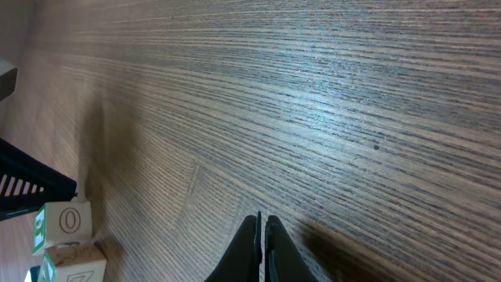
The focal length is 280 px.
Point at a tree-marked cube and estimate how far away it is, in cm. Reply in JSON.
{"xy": [62, 227], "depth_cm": 19.8}
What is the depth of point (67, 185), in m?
0.219
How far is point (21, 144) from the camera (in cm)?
42.2
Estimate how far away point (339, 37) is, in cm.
10.3
